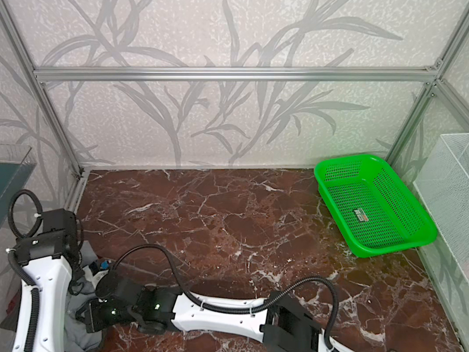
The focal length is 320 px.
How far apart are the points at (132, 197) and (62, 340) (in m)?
0.742
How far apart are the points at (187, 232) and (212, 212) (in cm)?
11.6
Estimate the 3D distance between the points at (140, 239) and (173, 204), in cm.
17.6
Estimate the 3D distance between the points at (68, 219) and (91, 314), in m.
0.206
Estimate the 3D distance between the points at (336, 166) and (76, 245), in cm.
90.1
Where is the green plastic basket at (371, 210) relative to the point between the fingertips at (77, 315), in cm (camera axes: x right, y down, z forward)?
85.6, -23.0, 35.7
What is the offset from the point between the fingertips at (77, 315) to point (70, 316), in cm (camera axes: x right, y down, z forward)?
-0.8, -0.3, -1.5
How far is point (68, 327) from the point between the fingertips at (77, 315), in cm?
3.1
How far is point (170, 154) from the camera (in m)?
1.251
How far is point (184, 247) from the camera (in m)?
1.031
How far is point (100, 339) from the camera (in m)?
0.763
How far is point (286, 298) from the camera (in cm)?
53.7
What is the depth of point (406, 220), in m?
1.050
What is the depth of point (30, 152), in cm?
77.5
